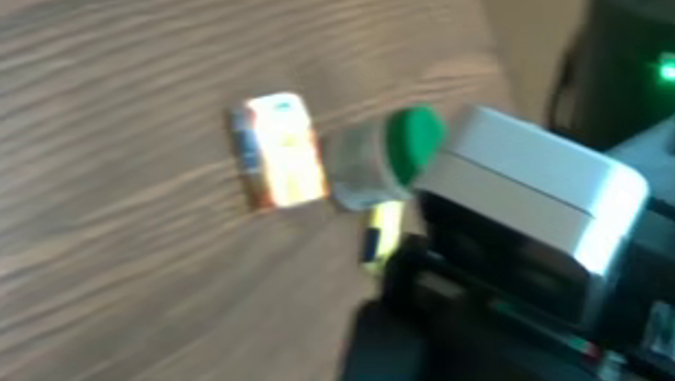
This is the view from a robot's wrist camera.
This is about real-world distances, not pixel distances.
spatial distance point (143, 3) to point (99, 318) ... 19 cm.
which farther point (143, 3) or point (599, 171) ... Point (143, 3).
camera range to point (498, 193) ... 14 cm.
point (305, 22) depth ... 59 cm.
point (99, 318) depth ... 37 cm.
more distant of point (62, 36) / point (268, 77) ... Point (268, 77).
